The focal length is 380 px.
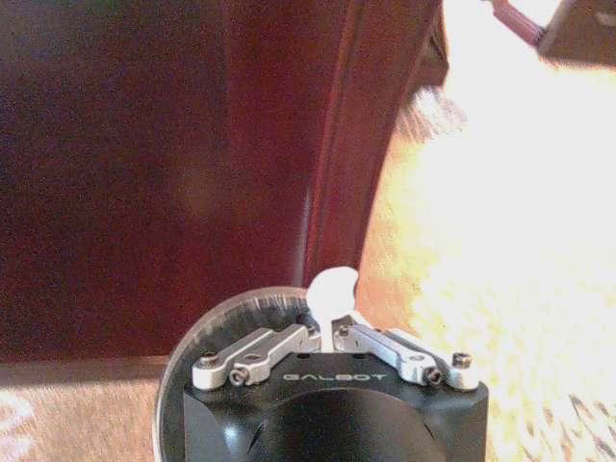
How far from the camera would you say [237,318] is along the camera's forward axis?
14.85 inches

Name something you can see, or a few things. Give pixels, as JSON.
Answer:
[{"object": "crumpled white tissue", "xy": [332, 287]}]
